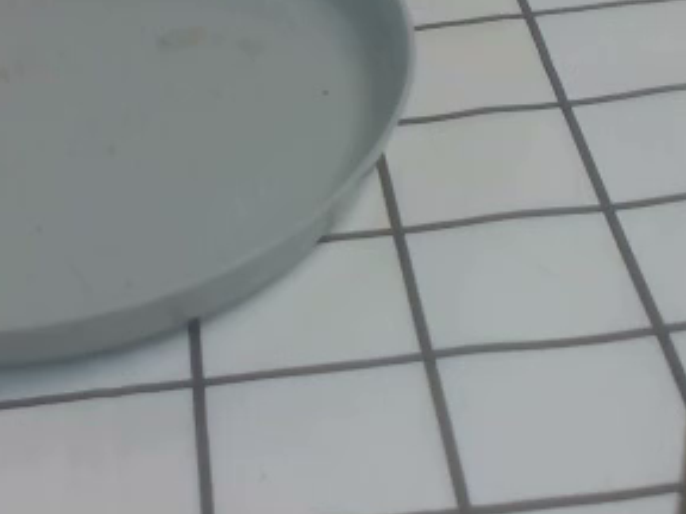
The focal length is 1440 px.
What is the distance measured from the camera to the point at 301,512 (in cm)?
27.5

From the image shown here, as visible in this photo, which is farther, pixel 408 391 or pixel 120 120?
pixel 120 120

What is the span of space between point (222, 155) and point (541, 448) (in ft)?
0.37

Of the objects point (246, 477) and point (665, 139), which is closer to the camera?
point (246, 477)

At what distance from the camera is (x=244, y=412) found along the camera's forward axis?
29.3 centimetres

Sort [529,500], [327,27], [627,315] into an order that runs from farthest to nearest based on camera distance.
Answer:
[327,27] > [627,315] > [529,500]

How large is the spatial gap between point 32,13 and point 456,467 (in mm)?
192

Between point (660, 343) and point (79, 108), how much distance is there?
15.6 centimetres

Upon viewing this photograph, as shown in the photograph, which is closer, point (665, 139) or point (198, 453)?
point (198, 453)

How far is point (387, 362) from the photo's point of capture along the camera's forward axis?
30.3 centimetres

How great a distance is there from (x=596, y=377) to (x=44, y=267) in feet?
0.40

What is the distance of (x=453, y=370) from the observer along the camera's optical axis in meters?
0.30

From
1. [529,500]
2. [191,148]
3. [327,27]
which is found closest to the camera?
[529,500]

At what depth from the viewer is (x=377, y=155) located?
1.078 ft

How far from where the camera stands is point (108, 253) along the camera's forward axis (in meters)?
0.32

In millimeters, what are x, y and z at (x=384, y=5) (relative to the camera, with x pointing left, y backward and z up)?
(-11, -374, 65)

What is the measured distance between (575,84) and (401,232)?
0.236ft

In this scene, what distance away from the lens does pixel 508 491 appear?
0.28 metres

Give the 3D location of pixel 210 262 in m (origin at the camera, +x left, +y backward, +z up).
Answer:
(0.029, -0.320, -0.001)

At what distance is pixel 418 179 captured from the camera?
347 millimetres

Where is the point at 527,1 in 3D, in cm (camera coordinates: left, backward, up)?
(-5.1, -40.2, 7.1)

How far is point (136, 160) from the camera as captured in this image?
0.35m
